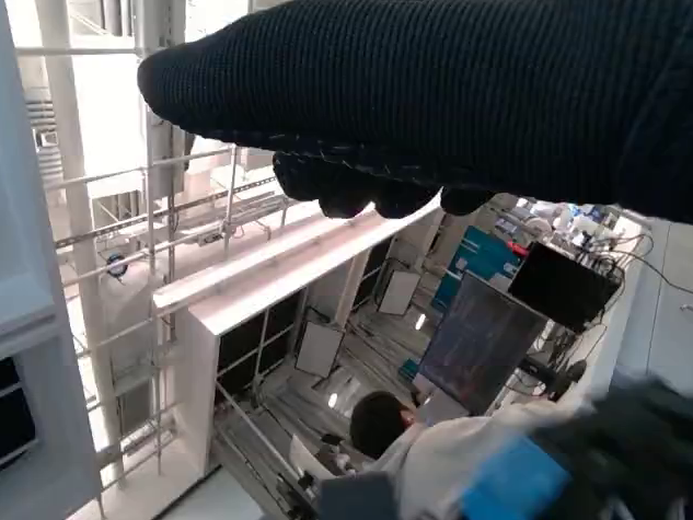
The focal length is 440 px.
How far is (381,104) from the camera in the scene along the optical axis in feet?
0.211

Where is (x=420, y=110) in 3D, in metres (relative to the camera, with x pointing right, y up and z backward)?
(0.011, 0.021, -0.063)

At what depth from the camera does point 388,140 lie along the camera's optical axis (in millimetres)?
67

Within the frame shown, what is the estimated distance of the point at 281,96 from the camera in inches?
2.77

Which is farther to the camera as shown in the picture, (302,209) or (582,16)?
(302,209)

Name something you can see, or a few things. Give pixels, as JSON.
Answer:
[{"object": "person", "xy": [379, 426]}]

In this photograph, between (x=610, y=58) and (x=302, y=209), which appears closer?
(x=610, y=58)

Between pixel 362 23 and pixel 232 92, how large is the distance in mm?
25

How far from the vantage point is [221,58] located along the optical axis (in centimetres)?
7.3

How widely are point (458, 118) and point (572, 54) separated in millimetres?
15

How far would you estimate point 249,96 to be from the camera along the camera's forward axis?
7.3 centimetres

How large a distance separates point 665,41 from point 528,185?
22 millimetres

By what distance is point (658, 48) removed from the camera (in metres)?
0.048

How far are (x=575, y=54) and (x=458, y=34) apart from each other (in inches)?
0.58

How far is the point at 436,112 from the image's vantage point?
0.062 metres

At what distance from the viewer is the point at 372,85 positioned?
6.4 cm

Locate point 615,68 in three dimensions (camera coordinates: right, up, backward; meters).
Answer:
(0.031, 0.022, -0.051)
